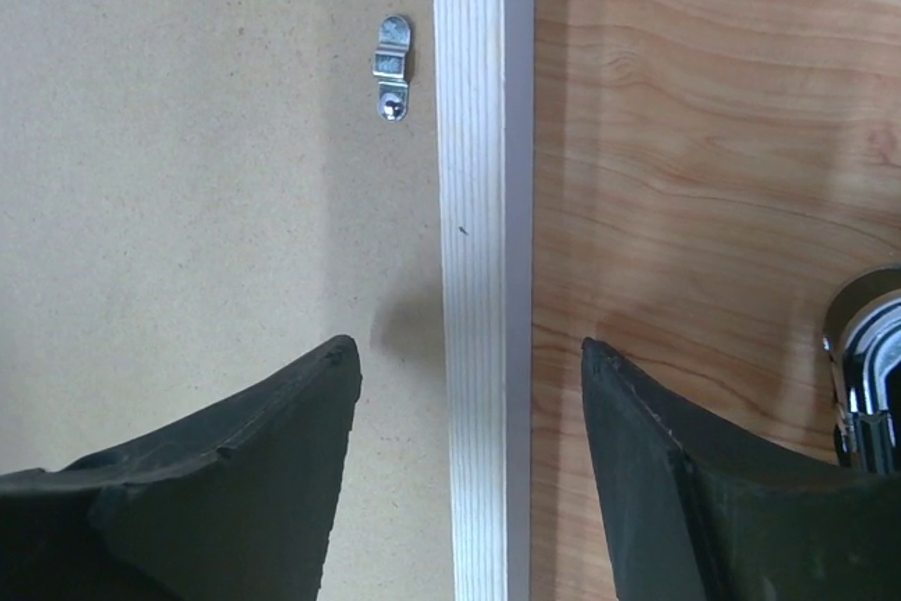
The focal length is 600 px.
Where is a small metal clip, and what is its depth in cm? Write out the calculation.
Pixel: (391, 50)
Edge pixels: (388, 120), (394, 16)
Span in the image = √((394 - 388)² + (120 - 16)²) = 104 px
Actual span ≈ 2.3 cm
Distance from the camera = focal length × actual span / span in the image = 600 × 2.3 / 104 = 13.3 cm
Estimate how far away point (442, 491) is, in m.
0.169
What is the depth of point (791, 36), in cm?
11.9
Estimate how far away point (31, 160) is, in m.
0.185
